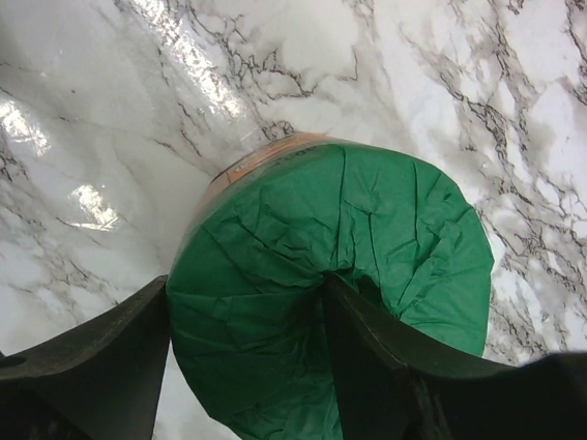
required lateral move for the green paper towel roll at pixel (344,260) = right
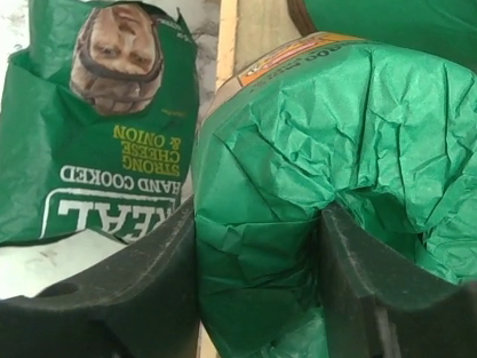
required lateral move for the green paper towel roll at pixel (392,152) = right
